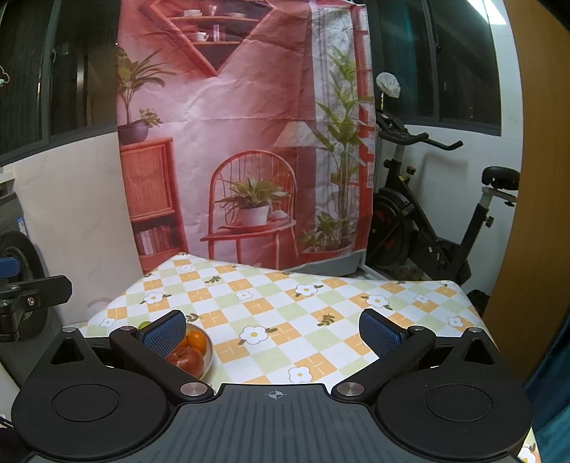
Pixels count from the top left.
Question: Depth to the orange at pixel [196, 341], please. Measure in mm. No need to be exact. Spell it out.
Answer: four hundred forty-nine millimetres

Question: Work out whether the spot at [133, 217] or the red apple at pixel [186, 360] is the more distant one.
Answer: the spot at [133, 217]

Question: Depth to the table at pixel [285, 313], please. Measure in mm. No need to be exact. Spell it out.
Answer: five hundred seventy-seven millimetres

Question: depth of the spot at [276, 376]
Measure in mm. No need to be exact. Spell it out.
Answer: four hundred eleven millimetres

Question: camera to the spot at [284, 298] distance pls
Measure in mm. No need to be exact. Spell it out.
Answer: six hundred twenty-nine millimetres

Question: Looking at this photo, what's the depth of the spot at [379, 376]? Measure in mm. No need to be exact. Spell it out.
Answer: sixty-one millimetres

